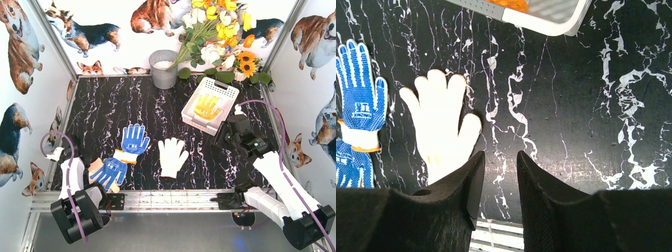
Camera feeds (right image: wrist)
Question: Camera-to-pixel (x=522, y=238) range in inches?
Answer: The camera is 13.2 inches from pixel (x=522, y=238).

Question: Next, the distance between the white glove at (x=438, y=121) and pixel (x=522, y=238). Use inches.
Answer: Approximately 9.4 inches.

Question: For this image, determine the depth of pixel (x=436, y=196). Use inches.
Answer: It's 2.6 inches away.

Question: Compared with pixel (x=357, y=158), is the white glove at (x=438, y=121) farther from the camera?
Answer: no

Question: pixel (x=357, y=51) further than 30 inches from cam
Answer: no

Question: pixel (x=620, y=34) vs pixel (x=417, y=8), which is further away
Answer: I'd go with pixel (x=417, y=8).

